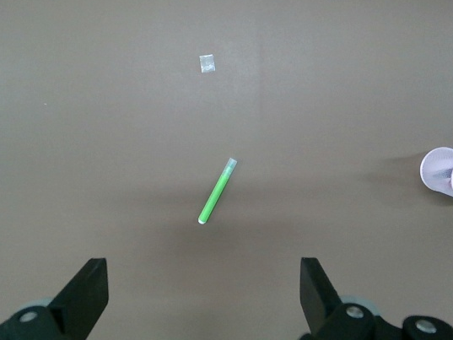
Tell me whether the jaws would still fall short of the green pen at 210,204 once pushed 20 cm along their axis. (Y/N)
Y
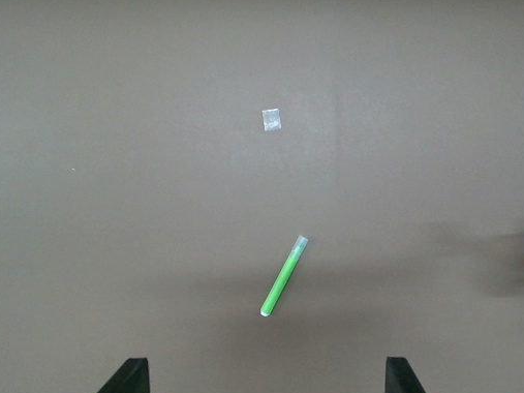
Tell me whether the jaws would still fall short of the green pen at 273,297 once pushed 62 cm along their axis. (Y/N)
N
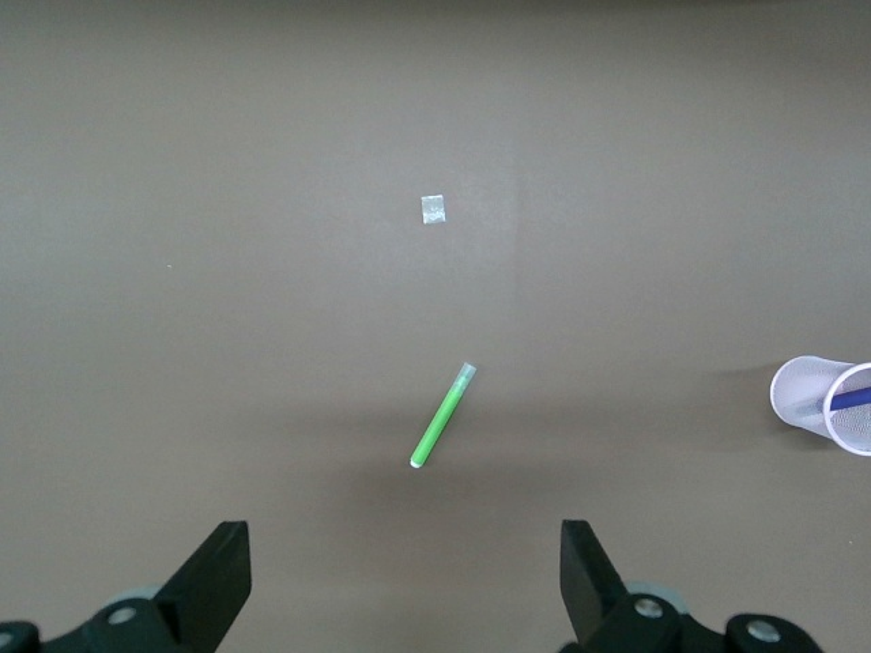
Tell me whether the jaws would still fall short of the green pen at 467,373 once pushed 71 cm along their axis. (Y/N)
N
